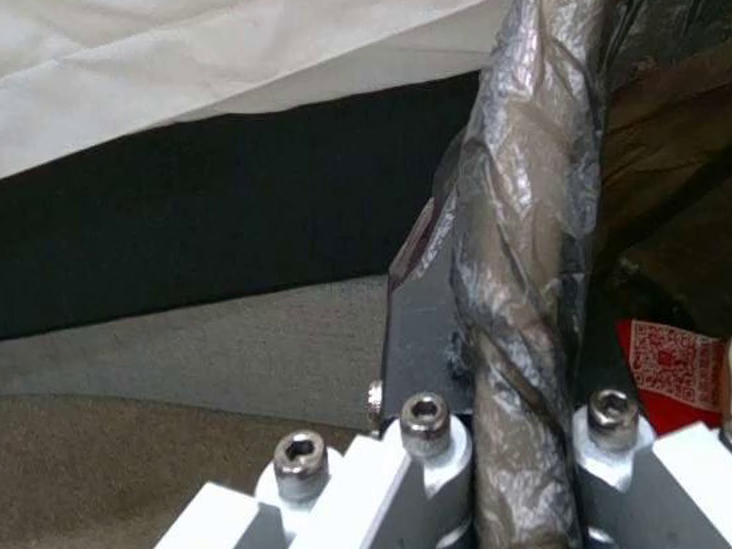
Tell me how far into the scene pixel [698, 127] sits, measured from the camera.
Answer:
~0.183 metres
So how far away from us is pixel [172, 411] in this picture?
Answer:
~0.701 metres
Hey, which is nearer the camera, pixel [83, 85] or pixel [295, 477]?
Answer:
Pixel [295, 477]
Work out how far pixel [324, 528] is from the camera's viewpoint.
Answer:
~0.083 metres
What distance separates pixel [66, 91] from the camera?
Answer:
~0.333 metres
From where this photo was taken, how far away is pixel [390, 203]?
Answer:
~0.450 metres
